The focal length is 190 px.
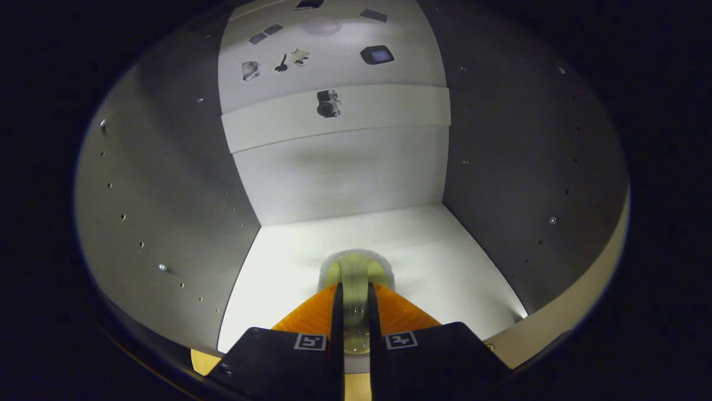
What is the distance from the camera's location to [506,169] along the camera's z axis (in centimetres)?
16.1

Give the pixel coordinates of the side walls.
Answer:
(163,220)

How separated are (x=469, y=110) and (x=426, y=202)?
201 millimetres

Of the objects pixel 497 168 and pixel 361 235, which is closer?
pixel 497 168

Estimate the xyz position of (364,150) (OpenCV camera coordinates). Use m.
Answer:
(0.013, -0.085, 0.274)

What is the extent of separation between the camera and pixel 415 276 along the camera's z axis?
0.673ft

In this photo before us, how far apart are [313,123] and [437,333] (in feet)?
0.930

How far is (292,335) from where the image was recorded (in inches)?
2.46

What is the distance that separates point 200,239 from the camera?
16.2 cm

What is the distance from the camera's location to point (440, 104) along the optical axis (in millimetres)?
237

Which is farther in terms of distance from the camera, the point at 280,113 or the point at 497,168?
the point at 280,113

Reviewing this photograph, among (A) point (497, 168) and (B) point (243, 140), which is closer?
(A) point (497, 168)

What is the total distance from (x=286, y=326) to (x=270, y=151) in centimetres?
26.0

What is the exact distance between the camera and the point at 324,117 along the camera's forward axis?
9.52 inches

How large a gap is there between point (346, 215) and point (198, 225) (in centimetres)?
23.6

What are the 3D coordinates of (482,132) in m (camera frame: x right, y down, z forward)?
(0.157, -0.097, 0.186)

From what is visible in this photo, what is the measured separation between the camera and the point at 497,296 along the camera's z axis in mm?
149

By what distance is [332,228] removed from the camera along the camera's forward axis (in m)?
0.306
